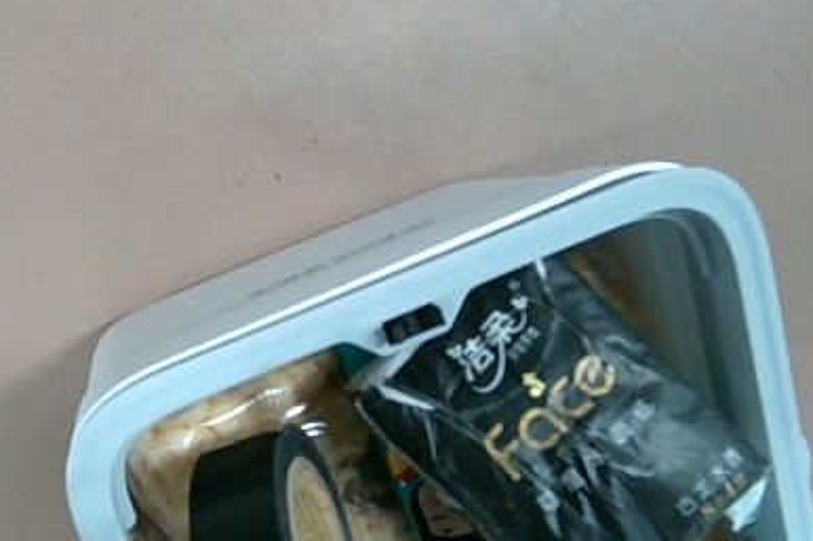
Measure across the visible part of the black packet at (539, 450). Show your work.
Actual size ≈ 5.3 cm
Endpoints: (470, 517), (648, 347)
Apparent size = sqrt((648 - 470)^2 + (517 - 347)^2) = 246 px
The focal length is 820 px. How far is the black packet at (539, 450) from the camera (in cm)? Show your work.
Distance from the camera = focal length * actual size / apparent size = 820 * 5.3 / 246 = 17.7 cm
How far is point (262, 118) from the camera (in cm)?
26.0
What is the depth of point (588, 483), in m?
0.170
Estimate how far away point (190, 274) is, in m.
0.265
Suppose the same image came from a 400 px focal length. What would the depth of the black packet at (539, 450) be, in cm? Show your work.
Distance from the camera = focal length * actual size / apparent size = 400 * 5.3 / 246 = 8.6 cm
